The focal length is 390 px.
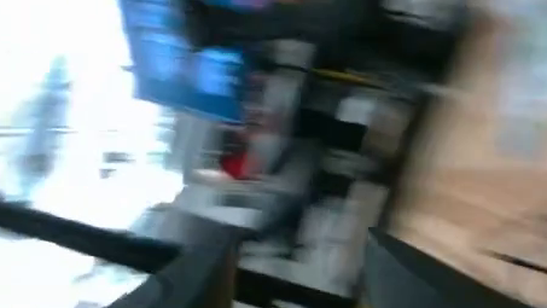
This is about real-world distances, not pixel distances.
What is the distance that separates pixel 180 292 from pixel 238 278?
45.1cm

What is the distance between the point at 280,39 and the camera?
0.53 metres

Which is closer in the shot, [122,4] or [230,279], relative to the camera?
[230,279]

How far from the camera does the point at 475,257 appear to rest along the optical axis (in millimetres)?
336

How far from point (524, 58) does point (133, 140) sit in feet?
9.98

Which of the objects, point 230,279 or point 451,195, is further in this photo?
point 451,195

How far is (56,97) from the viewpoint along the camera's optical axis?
3.02 m

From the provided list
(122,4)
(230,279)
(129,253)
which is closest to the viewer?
(230,279)

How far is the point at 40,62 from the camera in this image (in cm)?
300.0

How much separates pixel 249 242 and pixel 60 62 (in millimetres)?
3123

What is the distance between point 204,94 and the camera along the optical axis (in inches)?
51.49

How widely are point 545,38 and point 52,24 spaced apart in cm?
333.9

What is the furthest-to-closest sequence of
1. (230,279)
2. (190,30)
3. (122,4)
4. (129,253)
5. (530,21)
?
(122,4), (190,30), (129,253), (530,21), (230,279)

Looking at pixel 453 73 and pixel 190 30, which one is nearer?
pixel 453 73

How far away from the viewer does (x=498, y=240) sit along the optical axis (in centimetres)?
31.5

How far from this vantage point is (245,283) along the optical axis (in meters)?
0.49

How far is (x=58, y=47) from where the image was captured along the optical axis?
9.883ft

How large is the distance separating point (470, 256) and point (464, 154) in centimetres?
11.1

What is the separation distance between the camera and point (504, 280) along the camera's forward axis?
0.29m

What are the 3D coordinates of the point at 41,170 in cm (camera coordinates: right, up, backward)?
(-180.5, -13.1, -298.0)

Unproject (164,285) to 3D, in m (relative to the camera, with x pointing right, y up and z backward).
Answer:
(-0.020, -0.024, -0.069)

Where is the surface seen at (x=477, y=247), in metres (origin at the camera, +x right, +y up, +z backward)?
(0.176, -0.080, -0.337)

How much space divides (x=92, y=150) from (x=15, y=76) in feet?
2.66
